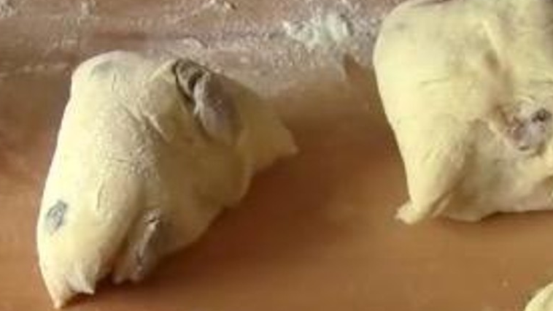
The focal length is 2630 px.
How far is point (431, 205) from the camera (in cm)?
64.7
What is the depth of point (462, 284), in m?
0.65
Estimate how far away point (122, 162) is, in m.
0.64
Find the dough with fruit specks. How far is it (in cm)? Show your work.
Pixel: (146, 167)
Edges: (41, 269), (234, 80)
Span in the image = √((234 − 41)² + (269 − 80)²) = 270 px
Real span ≈ 6.6 cm
Depth = focal length × real span ÷ span in the image = 2630 × 6.6 ÷ 270 = 64.3 cm
